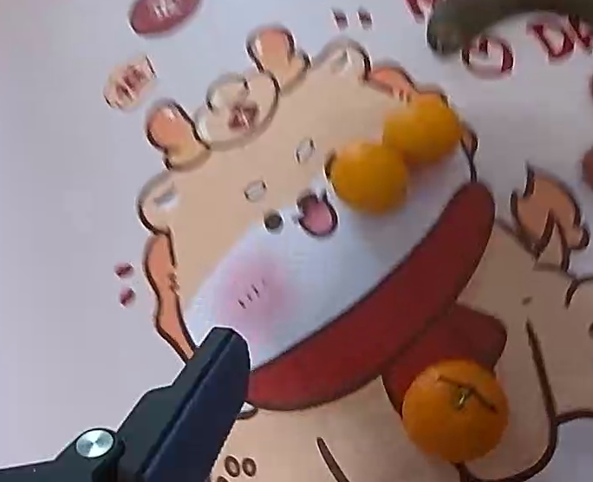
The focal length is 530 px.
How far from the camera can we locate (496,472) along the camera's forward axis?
192mm

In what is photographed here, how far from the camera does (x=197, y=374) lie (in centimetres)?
10.2

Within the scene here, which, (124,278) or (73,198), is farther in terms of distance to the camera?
(73,198)

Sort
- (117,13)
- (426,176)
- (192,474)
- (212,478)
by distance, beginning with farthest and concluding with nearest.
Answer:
1. (117,13)
2. (426,176)
3. (212,478)
4. (192,474)

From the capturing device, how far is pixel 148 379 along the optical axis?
0.240 meters

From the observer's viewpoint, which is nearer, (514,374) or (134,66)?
(514,374)

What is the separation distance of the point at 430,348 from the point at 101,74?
26.1 centimetres

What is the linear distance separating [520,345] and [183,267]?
15.9 centimetres

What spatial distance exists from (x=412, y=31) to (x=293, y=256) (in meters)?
0.145

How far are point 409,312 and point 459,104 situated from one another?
111mm

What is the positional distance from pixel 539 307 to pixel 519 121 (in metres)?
0.097

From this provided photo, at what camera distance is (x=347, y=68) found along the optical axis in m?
0.279

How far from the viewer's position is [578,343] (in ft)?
0.664

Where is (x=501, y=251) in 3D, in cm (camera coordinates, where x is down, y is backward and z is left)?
(0.6, -22.5, -9.1)

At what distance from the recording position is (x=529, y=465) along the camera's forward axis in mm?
190

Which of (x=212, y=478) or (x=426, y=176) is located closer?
(x=212, y=478)

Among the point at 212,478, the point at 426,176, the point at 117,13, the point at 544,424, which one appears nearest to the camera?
the point at 544,424

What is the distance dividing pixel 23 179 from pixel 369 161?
0.721ft

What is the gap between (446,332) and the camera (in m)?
0.218

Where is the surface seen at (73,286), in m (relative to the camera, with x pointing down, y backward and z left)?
(0.025, -0.267, 0.120)

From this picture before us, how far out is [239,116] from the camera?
28.2 centimetres

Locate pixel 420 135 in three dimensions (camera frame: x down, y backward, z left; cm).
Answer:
(-4.7, -22.9, -5.5)

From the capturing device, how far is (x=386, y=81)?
27.1 centimetres
